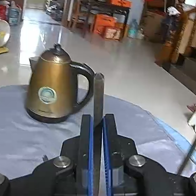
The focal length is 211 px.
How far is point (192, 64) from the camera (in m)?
3.059
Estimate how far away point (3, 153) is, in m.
0.480
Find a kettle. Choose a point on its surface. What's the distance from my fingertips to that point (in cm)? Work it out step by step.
Where the fingertips would meet: pixel (93, 121), depth ≈ 13.1 cm
Kettle: pixel (57, 91), depth ≈ 61.8 cm
Ahead = object depth - fingertip depth = 61.8 - 13.1 = 48.7 cm
Right of the fingertips ≈ -10.9 cm
Down from the fingertips ≈ 3.8 cm
Distance = √(ahead² + right² + down²) = √(48.7² + (-10.9)² + 3.8²) = 50.0 cm
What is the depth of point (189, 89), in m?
2.785
